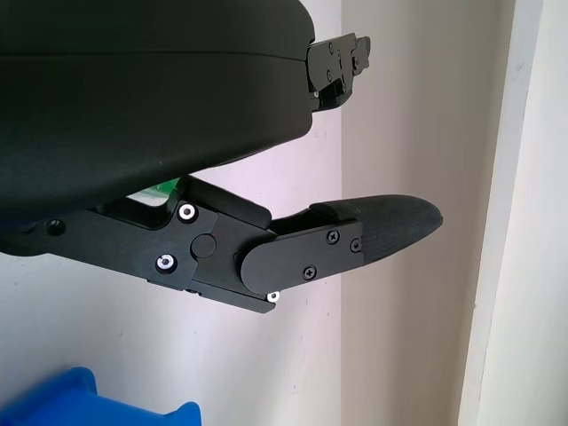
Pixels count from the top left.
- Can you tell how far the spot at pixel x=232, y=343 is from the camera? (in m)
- 0.307 meters
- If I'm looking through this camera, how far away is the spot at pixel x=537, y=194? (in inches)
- 20.5 inches
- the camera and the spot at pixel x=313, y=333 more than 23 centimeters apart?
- Yes
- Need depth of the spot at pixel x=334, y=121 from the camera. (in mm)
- 515 millimeters
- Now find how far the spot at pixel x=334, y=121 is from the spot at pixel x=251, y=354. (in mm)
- 341 millimeters
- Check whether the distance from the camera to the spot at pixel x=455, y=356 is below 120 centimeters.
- Yes
